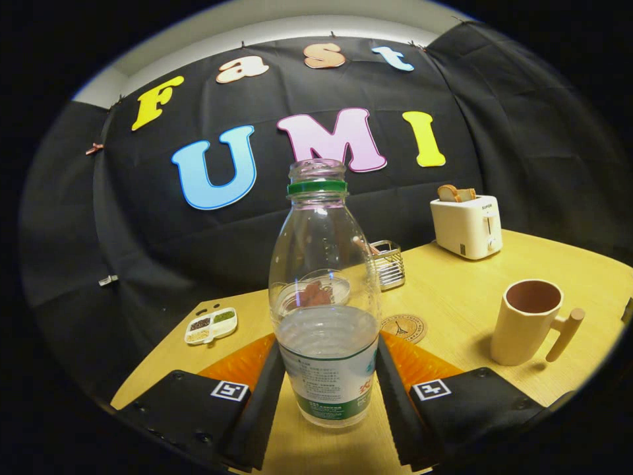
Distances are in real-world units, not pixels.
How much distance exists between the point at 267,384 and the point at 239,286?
667 millimetres

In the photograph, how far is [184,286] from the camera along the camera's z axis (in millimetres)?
665

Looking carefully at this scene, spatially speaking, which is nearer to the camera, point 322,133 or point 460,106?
point 322,133

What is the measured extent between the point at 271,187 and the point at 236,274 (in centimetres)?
34.1

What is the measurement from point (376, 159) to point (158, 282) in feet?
3.137

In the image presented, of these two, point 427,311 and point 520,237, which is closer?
point 427,311

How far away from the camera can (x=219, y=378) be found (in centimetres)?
7.3

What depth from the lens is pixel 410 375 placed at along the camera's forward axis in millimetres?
72

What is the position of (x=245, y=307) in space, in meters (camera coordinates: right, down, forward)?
(-0.198, 0.215, 0.544)

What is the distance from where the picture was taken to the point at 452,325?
0.254 meters

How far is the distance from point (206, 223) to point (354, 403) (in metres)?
0.684

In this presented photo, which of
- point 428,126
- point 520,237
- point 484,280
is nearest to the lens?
point 484,280

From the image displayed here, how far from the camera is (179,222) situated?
625mm

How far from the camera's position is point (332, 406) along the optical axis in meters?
0.092

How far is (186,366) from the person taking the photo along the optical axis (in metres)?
0.289

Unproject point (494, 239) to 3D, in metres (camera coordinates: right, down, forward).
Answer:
(0.442, 0.001, 0.405)

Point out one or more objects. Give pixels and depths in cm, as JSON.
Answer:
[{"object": "table", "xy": [473, 297], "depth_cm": 30.3}]

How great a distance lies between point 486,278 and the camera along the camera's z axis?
0.348 metres
